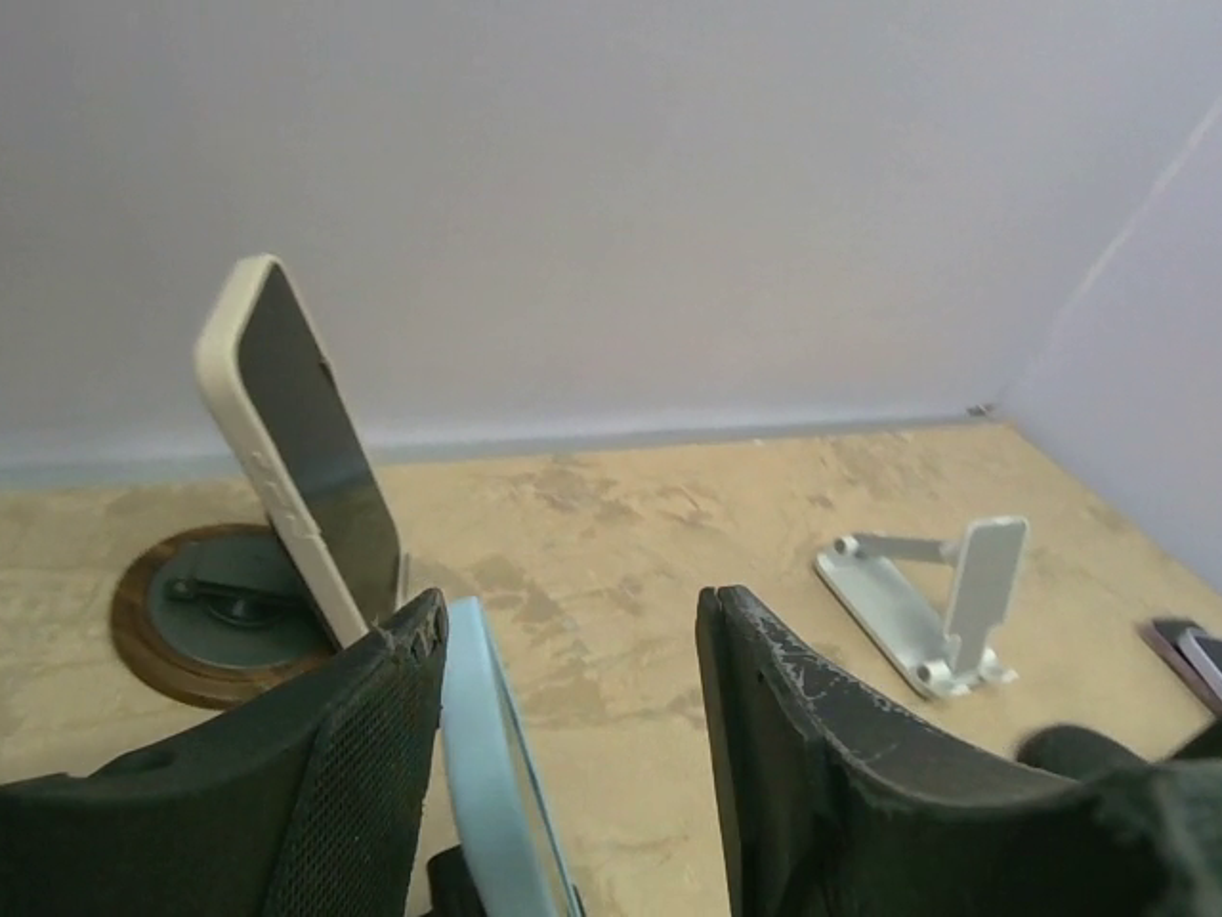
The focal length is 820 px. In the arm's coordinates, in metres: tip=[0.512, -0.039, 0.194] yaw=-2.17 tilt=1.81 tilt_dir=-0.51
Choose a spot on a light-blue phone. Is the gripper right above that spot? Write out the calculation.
Light-blue phone: pixel (485, 749)
Going straight down, the gripper lands at: (462, 880)
Error right in the image ≈ -0.009 m, after correcting for the viewing angle (in raw pixels, the point is right of the landing spot)
Error up in the image ≈ -0.012 m, after correcting for the viewing angle (in raw pixels, the point is above the landing spot)
Image right, in the arm's axes = (cos(yaw), sin(yaw)) = (cos(-2.17), sin(-2.17)) = (-0.564, -0.826)
Image up, in the arm's axes = (-sin(yaw), cos(yaw)) = (0.826, -0.564)
Move = error right · image right + error up · image up = -0.009 · (-0.564, -0.826) + (-0.012) · (0.826, -0.564) = (-0.005, 0.014) m
New position = tip + move = (0.512, -0.039) + (-0.005, 0.014) = (0.507, -0.025) m
Distance to move = √((-0.005)² + 0.014²) = 0.015 m
Lined up (within 0.02 m)? 0.015 < 0.02, so yes
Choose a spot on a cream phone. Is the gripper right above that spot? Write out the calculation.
Cream phone: pixel (293, 438)
Going straight down, the gripper lands at: (462, 880)
Error right in the image ≈ -0.081 m
Error up in the image ≈ 0.113 m
Image right, in the arm's axes = (cos(yaw), sin(yaw)) = (cos(-2.17), sin(-2.17)) = (-0.564, -0.826)
Image up, in the arm's axes = (-sin(yaw), cos(yaw)) = (0.826, -0.564)
Move = error right · image right + error up · image up = -0.081 · (-0.564, -0.826) + 0.113 · (0.826, -0.564) = (0.139, 0.003) m
New position = tip + move = (0.512, -0.039) + (0.139, 0.003) = (0.651, -0.036) m
Distance to move = √(0.139² + 0.003²) = 0.139 m
Lined up (within 0.02 m)? 0.139 ≥ 0.02, so no
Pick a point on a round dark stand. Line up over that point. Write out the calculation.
Round dark stand: pixel (170, 625)
Going straight down, the gripper lands at: (462, 880)
Error right in the image ≈ -0.113 m
Error up in the image ≈ 0.112 m
Image right, in the arm's axes = (cos(yaw), sin(yaw)) = (cos(-2.17), sin(-2.17)) = (-0.564, -0.826)
Image up, in the arm's axes = (-sin(yaw), cos(yaw)) = (0.826, -0.564)
Move = error right · image right + error up · image up = -0.113 · (-0.564, -0.826) + 0.112 · (0.826, -0.564) = (0.156, 0.030) m
New position = tip + move = (0.512, -0.039) + (0.156, 0.030) = (0.668, -0.009) m
Distance to move = √(0.156² + 0.030²) = 0.159 m
Lined up before the move (within 0.02 m)? 0.159 ≥ 0.02, so no
